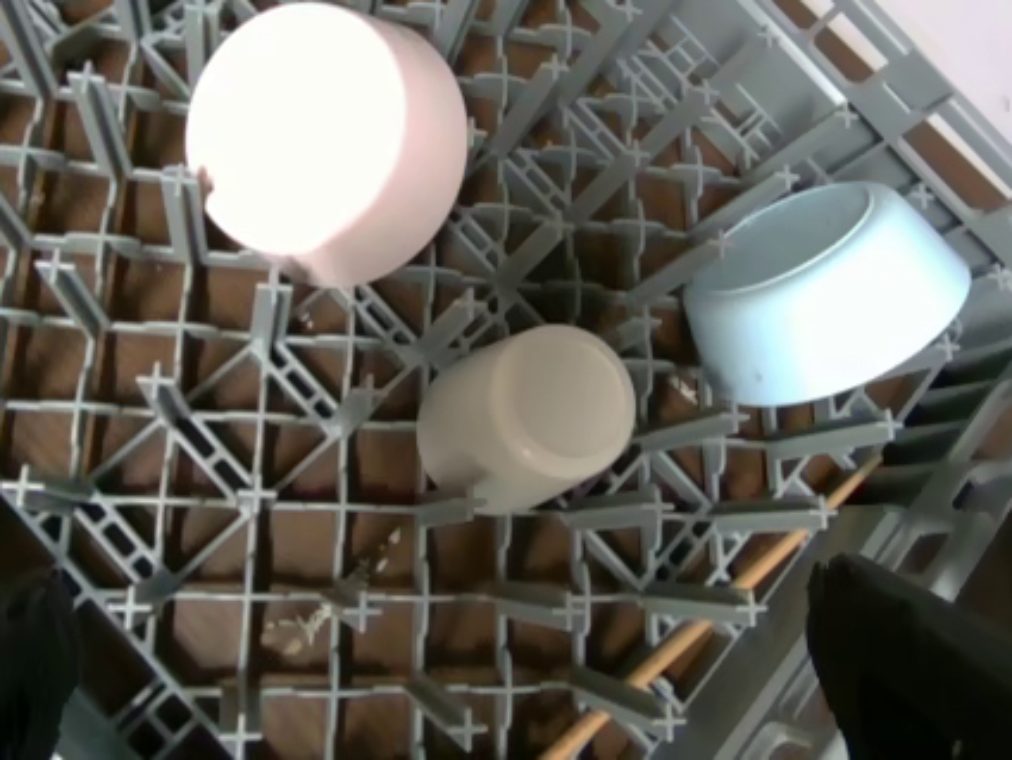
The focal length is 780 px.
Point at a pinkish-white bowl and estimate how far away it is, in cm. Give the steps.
Position in the image: (327, 141)
Endpoints: (200, 75), (453, 201)
Size in the image = √((453 − 200)² + (201 − 75)²) = 283 px
Physical size ≈ 11.1 cm
Distance = focal length × physical size ÷ size in the image = 780 × 11.1 ÷ 283 = 30.6 cm
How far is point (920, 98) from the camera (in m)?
0.381
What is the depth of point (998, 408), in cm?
37.0
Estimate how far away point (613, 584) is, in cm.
36.9
